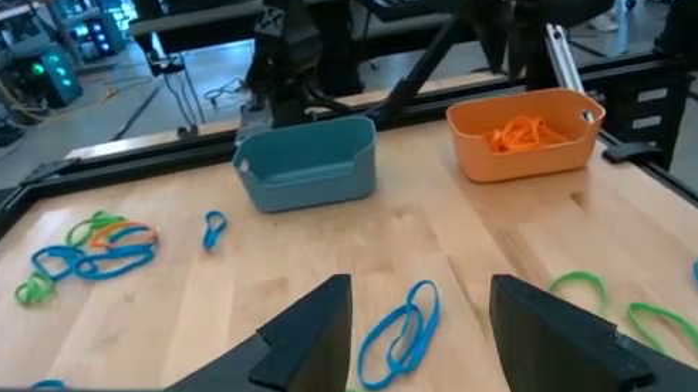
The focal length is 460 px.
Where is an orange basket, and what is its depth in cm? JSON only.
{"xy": [570, 112], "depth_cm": 52.5}
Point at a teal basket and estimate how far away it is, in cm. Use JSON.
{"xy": [304, 165], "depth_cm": 56.4}
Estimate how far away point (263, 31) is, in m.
0.552
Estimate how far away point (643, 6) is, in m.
3.089
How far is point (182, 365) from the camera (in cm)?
34.0
